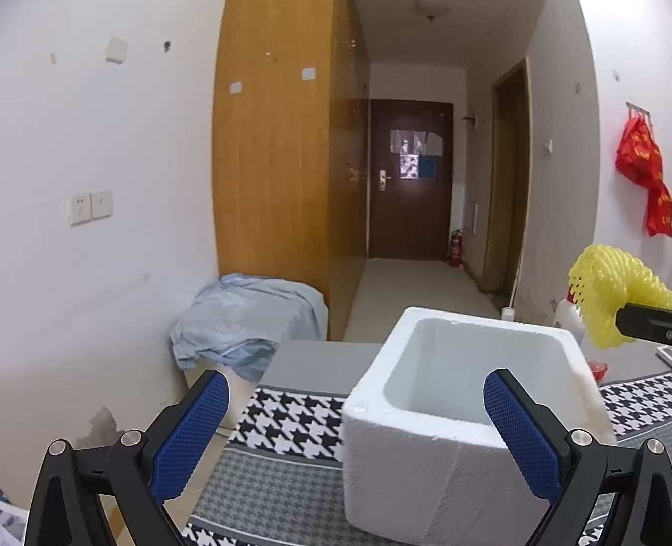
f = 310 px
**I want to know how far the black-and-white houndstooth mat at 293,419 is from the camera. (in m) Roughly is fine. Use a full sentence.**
The camera is separated from the black-and-white houndstooth mat at 293,419 by 0.37 m.

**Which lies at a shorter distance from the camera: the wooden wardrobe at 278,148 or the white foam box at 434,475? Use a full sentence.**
Comparing how far the wooden wardrobe at 278,148 and the white foam box at 434,475 are from the camera, the nearer is the white foam box.

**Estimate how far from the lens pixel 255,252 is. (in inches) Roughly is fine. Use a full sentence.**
Along the camera's viewing axis, pixel 255,252 is 58 in out.

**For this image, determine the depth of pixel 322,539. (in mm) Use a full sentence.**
The distance between the lens and pixel 322,539 is 205 mm.

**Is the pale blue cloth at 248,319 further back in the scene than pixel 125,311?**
yes

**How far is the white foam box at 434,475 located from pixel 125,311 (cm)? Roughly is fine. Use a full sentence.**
The estimated distance from pixel 125,311 to the white foam box at 434,475 is 108 cm.

